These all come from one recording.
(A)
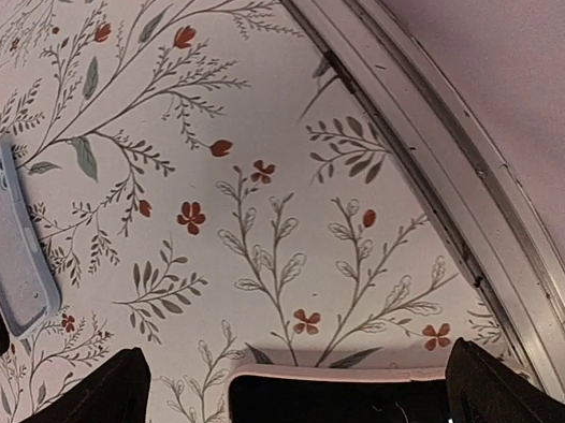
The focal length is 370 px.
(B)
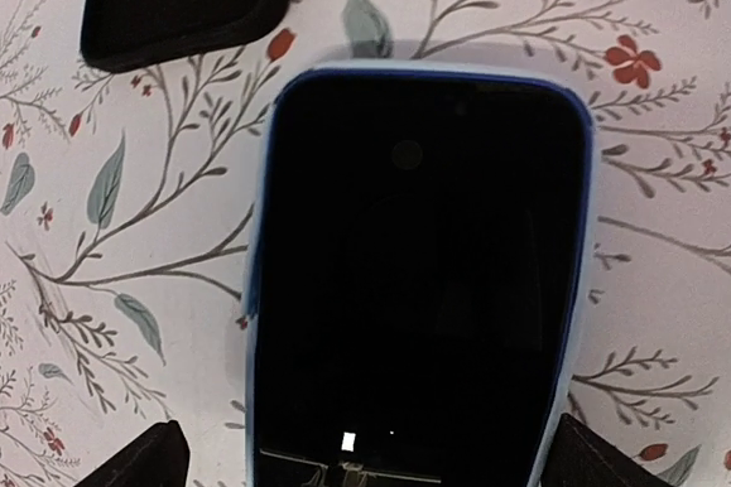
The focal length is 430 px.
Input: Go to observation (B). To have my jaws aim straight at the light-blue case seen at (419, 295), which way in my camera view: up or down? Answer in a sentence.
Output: The answer is up.
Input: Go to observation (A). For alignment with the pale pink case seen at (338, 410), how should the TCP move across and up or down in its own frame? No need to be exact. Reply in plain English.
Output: 2 centimeters to the right and 7 centimeters down, then it's aligned.
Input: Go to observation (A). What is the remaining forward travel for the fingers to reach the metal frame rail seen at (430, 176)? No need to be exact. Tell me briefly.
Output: 8 centimeters more.
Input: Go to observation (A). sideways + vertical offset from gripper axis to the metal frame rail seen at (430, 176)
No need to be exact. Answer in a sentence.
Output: Move 6 centimeters to the right and 2 centimeters up to align with the metal frame rail seen at (430, 176).
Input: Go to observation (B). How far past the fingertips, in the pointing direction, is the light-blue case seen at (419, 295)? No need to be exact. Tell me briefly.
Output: 2 centimeters.
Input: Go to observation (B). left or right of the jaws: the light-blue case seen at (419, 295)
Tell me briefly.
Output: Right, no doubt.
